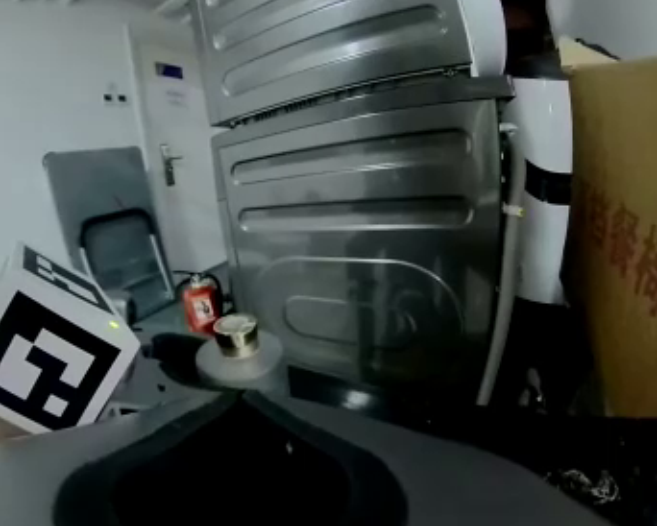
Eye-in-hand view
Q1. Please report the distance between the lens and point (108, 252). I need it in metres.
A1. 1.313 m

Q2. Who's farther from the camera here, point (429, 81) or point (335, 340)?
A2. Point (335, 340)

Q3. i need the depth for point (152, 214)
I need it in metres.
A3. 1.611 m

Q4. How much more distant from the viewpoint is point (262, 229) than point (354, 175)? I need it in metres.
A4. 0.091 m

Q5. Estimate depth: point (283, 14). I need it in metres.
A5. 0.388 m

